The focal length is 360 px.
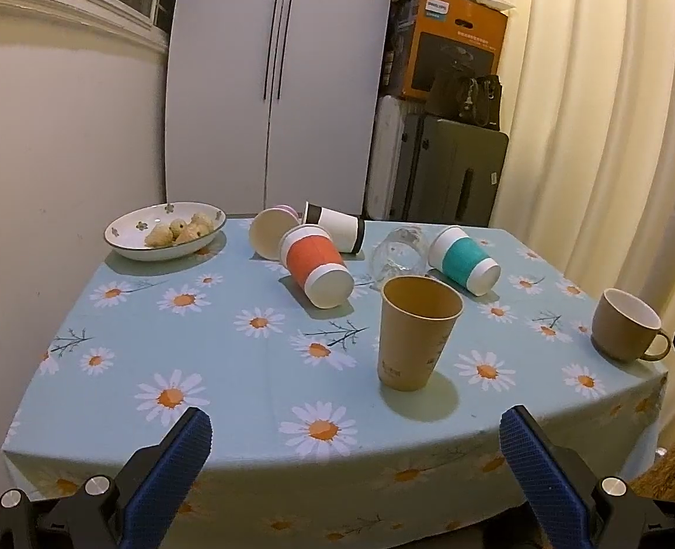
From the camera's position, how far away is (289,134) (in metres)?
1.642

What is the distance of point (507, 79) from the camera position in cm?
128.4

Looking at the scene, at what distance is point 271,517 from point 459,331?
0.289 m

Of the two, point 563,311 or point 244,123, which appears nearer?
point 563,311

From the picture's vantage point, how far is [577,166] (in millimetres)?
1024

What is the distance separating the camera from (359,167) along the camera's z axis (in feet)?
5.873

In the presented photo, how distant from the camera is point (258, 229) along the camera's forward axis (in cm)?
50.1

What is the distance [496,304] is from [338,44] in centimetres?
152.4

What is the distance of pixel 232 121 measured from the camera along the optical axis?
1.550 m

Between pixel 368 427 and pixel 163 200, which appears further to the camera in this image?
pixel 163 200

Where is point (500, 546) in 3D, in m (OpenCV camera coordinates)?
(0.296, 0.491, 0.470)

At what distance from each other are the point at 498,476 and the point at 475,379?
12.6 cm

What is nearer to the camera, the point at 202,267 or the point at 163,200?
the point at 202,267

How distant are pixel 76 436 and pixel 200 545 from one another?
0.536ft

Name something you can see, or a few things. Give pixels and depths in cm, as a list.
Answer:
- orange cup (317,267): 39.9 cm
- bowl (165,231): 50.3 cm

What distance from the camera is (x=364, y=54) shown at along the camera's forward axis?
1.507 metres

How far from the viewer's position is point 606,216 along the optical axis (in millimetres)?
917

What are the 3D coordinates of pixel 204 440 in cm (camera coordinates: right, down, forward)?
(-4.3, 5.1, 9.9)
